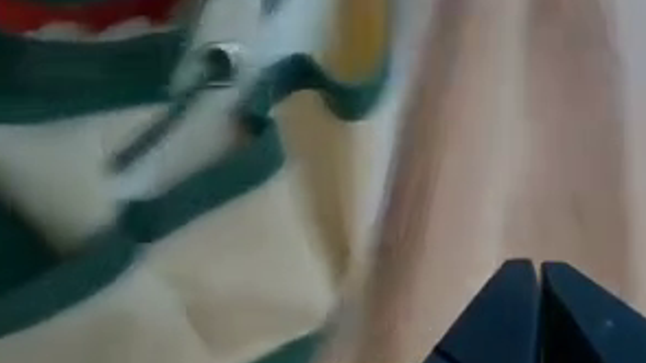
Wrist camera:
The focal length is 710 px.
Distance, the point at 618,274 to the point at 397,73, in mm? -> Close to 136 mm.
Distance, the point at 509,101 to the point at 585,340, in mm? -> Close to 217 mm.
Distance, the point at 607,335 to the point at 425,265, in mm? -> Close to 167 mm.
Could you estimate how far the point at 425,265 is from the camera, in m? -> The point at 425,265 sits about 0.239 m away.
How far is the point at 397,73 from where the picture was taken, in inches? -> 12.1 in or so.
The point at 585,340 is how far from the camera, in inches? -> 2.9 in, roughly.
